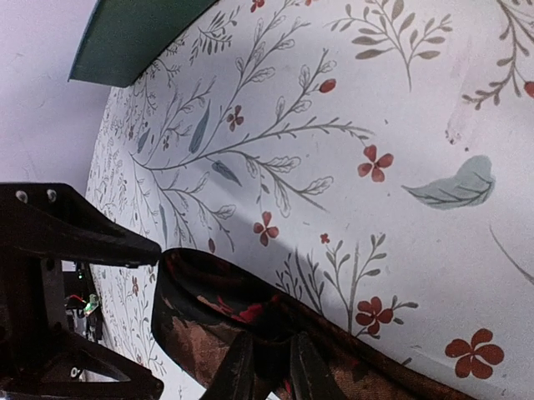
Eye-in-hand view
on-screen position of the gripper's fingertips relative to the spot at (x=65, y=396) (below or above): above
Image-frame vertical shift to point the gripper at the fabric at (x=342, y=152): up
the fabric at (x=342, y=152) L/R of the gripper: right
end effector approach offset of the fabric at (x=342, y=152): 0.034 m
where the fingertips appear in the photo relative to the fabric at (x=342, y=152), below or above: below
